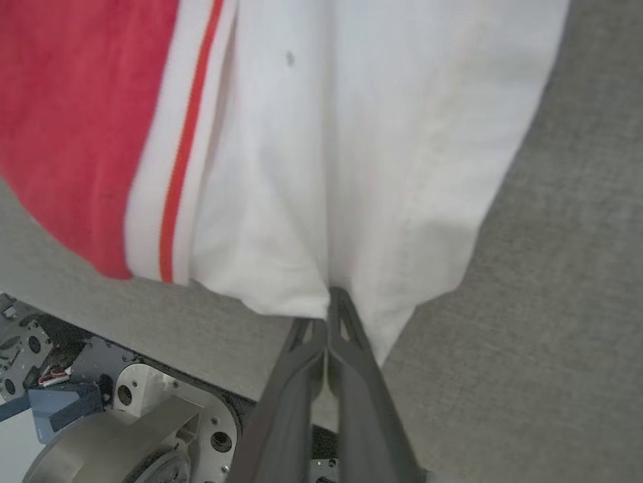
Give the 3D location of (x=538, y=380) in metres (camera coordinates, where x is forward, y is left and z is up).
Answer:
(0.092, -0.061, -0.039)

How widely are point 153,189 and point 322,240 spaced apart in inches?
2.17

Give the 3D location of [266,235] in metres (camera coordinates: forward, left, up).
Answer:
(0.096, 0.016, 0.002)

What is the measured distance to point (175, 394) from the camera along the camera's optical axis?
27.2cm

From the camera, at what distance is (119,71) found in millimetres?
96

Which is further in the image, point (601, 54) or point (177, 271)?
point (177, 271)

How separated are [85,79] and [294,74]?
6.8 centimetres

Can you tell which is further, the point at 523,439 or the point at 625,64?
the point at 523,439

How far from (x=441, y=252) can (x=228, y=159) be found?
6.7 centimetres

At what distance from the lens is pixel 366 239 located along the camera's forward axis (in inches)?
3.67

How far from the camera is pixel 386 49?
3.23 inches

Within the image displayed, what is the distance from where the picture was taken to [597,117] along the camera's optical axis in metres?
0.07

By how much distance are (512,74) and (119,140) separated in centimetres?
11.1

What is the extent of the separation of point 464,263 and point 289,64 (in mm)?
71

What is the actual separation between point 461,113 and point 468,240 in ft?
0.11

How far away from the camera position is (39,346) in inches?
12.96

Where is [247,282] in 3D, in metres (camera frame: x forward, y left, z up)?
(0.101, 0.023, -0.013)

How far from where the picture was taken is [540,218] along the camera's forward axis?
0.08 metres

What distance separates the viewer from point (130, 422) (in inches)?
9.60

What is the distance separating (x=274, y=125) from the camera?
3.50 inches
